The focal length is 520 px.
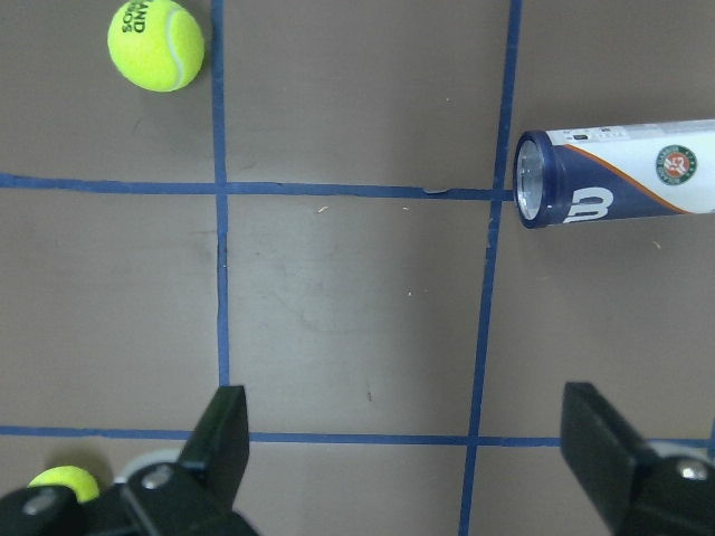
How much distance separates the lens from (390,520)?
0.523 m

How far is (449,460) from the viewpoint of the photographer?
50.9cm

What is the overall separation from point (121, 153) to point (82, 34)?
96 mm

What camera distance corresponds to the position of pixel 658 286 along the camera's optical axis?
47.2 centimetres

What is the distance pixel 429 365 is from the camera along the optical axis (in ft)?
1.593

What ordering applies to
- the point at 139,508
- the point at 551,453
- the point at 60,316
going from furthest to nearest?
the point at 551,453, the point at 60,316, the point at 139,508

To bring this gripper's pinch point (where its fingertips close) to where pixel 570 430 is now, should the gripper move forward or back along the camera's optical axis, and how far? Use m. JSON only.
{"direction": "back", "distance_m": 0.021}

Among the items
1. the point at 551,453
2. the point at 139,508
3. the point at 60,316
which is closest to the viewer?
the point at 139,508

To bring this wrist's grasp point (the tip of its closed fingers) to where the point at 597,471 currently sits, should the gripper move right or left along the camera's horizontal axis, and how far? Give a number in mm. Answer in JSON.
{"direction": "right", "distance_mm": 42}

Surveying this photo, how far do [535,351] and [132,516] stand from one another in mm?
442

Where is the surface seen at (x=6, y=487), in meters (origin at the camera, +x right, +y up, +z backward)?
(-0.352, -0.216, -0.507)

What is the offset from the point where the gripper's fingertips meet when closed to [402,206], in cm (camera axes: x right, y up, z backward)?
(2.0, 9.0, -29.2)

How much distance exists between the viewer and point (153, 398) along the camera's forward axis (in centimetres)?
48.8

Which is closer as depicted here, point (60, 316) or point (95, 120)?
point (95, 120)

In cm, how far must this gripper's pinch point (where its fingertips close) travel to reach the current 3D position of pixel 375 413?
35.2

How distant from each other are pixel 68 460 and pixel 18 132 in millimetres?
307

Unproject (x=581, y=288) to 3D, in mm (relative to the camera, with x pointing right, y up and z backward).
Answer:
(194, -20, -471)

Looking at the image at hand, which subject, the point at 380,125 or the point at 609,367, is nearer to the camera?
the point at 380,125

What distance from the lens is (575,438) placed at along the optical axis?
13.4 centimetres

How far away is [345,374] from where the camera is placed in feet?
1.596

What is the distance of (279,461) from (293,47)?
37.6cm

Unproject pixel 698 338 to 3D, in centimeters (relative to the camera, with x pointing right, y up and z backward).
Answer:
(30.9, -6.8, -48.4)

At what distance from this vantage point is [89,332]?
47.3 centimetres

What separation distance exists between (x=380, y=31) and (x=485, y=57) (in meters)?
0.088

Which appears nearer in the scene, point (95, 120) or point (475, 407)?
point (95, 120)

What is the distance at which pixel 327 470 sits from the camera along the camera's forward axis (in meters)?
0.509

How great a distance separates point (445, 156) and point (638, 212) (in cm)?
15.6
